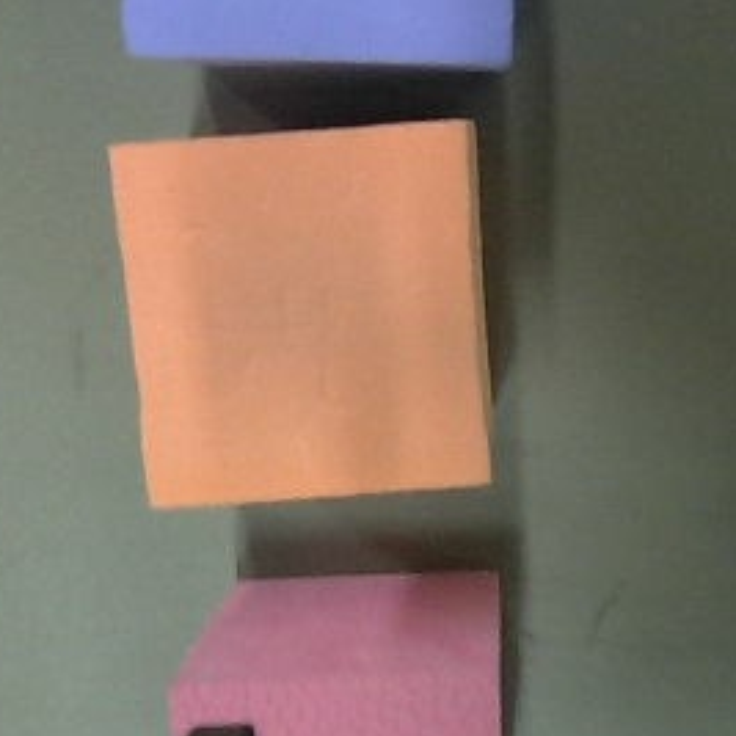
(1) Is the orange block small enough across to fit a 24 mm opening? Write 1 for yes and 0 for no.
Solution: 0
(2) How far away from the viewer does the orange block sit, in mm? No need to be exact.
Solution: 213 mm.
